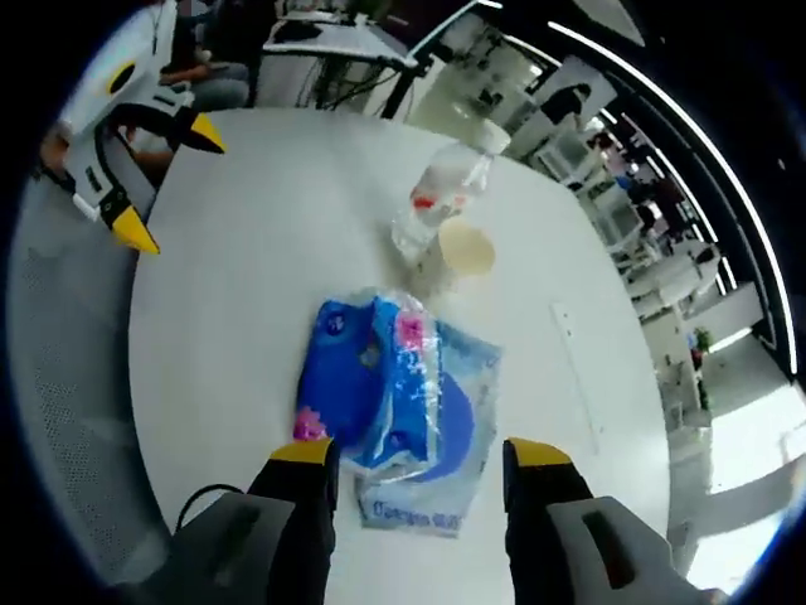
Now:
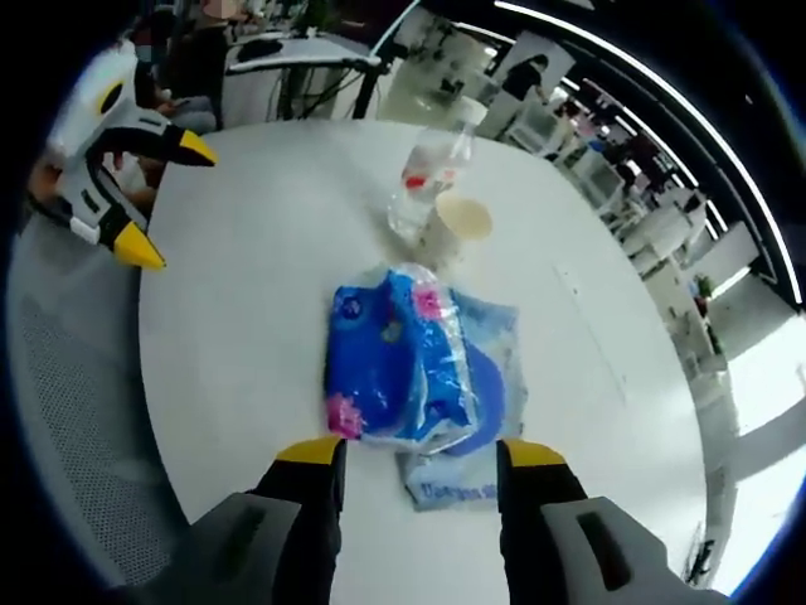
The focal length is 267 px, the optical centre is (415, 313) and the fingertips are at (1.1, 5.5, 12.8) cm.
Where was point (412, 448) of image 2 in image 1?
[366, 474]
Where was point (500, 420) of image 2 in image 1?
[463, 455]
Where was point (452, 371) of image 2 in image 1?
[422, 404]
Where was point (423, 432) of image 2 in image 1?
[379, 461]
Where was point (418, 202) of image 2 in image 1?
[423, 224]
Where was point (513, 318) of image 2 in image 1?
[496, 357]
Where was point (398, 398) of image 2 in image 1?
[364, 422]
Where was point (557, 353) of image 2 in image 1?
[536, 395]
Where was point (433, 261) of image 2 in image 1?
[428, 288]
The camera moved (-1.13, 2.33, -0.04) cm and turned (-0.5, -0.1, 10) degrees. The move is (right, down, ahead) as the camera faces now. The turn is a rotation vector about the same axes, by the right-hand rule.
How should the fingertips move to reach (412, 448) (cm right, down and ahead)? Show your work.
Same point in image 1: (366, 474)
Lens distortion: too large to triangulate
Depth by eye ≈ 14.6 cm
Right of the camera ≈ -0.2 cm
Down from the camera ≈ 8.1 cm
From the fingertips = (right, down, depth) - fingertips = (-0.2, 8.1, 14.6) - (1.1, 5.5, 12.8) = (-1.3, 2.6, 1.8) cm
Between the fingers? no
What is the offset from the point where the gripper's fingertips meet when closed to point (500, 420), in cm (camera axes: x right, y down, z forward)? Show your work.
Same point in image 1: (463, 455)
Lens distortion: too large to triangulate
Depth by eye ≈ 23.2 cm
Right of the camera ≈ 8.1 cm
Down from the camera ≈ 10.2 cm
From the fingertips = (right, down, depth) - fingertips = (8.1, 10.2, 23.2) - (1.1, 5.5, 12.8) = (7.0, 4.7, 10.4) cm
Between the fingers? no
